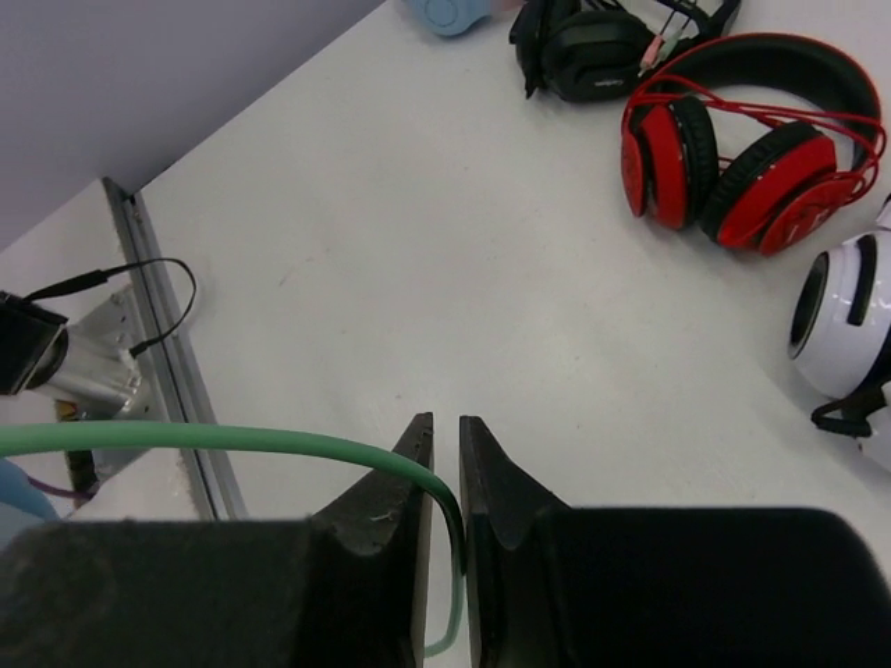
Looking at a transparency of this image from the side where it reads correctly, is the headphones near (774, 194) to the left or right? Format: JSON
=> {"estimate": "right"}
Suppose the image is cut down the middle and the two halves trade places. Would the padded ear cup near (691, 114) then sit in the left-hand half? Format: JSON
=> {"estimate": "yes"}
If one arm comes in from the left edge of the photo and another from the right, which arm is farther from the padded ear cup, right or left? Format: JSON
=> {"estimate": "left"}
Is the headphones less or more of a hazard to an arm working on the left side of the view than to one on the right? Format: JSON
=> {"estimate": "less"}
